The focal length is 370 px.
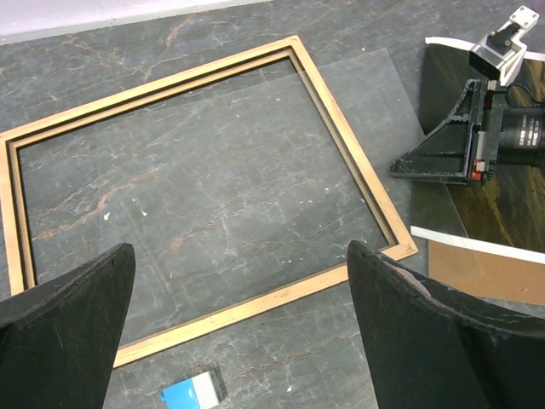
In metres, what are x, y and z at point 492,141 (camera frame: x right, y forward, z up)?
(0.201, 0.352, 0.058)

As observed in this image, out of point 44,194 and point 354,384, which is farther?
point 44,194

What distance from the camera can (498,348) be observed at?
6.4cm

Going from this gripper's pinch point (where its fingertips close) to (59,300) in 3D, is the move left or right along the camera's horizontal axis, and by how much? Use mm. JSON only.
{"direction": "left", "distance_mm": 38}

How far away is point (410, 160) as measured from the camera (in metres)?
0.422

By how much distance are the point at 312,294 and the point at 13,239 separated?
0.355m

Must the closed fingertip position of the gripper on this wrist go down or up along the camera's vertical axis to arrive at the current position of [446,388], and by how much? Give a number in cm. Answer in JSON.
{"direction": "down", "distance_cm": 2.0}

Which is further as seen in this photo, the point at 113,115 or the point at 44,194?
the point at 113,115

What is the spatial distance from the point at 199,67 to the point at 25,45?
29.2cm

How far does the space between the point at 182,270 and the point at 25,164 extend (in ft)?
0.872

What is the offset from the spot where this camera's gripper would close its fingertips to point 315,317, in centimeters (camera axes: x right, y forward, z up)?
(5.9, 25.1, -10.2)

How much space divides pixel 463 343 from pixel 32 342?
0.087 metres

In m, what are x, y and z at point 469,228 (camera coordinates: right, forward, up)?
(0.222, 0.433, -0.028)

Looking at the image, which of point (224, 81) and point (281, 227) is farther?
point (224, 81)

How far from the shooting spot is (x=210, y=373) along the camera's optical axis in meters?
0.355

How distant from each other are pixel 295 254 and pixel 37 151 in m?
0.370

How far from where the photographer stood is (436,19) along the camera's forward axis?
0.555 metres

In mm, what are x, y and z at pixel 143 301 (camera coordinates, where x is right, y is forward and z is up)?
(-145, 402, -109)

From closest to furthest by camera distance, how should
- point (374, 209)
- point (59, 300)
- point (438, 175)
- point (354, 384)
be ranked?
point (59, 300) < point (354, 384) < point (438, 175) < point (374, 209)

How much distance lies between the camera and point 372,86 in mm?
511

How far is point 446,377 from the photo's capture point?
80mm

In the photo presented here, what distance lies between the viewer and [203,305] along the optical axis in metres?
0.402

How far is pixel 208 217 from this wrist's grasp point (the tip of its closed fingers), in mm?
298

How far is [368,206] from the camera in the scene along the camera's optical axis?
1.455 ft

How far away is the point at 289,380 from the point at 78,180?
13.76 inches

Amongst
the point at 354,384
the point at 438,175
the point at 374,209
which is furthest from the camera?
the point at 374,209

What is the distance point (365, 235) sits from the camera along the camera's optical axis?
1.422 feet
